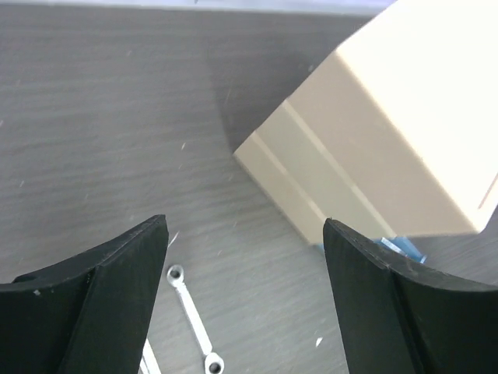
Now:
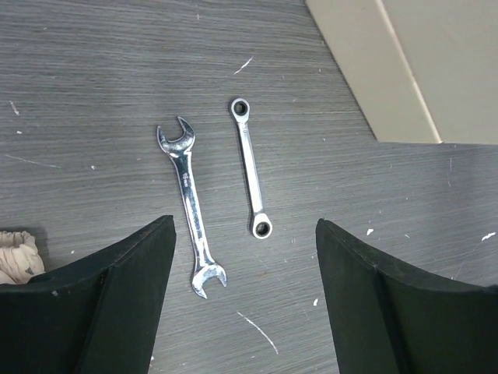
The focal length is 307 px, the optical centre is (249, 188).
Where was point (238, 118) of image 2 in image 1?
[174, 281]
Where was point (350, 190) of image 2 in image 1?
[289, 309]
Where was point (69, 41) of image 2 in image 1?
[39, 264]
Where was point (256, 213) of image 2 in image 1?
[206, 354]
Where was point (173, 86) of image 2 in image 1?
hidden
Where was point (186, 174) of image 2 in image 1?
hidden
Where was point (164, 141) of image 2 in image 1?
hidden
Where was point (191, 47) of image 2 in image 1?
hidden
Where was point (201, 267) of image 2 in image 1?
out of view
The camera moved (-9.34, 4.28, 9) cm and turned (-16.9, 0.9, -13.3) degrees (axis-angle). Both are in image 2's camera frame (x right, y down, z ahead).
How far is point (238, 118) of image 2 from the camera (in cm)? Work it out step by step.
Match in image 1: (174, 281)
Lens distortion: small
Corrected for the turn = (174, 281) rotated by (16.9, -0.9, 13.3) degrees = (163, 169)
Shift in x = 163 - 238 = -75 px
Pixels from centre = 163 - 249 = -86 px
Depth = (focal length * move right - pixels from centre * move ahead) / shift = (307 * (-9.34) - (-86) * 9) / (-75) = (-2867.38 - (-774)) / (-75) = -2093.38 / (-75) = 27.9 cm
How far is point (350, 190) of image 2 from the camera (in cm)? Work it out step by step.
Match in image 1: (289, 309)
Lens distortion: small
Corrected for the turn = (289, 309) rotated by (16.9, -0.9, 13.3) degrees = (265, 218)
Shift in x = 265 - 350 = -85 px
Pixels from centre = 265 - 249 = 16 px
Depth = (focal length * move right - pixels from centre * move ahead) / shift = (307 * (-9.34) - 16 * 9) / (-85) = (-2867.38 - 144) / (-85) = -3011.38 / (-85) = 35.4 cm
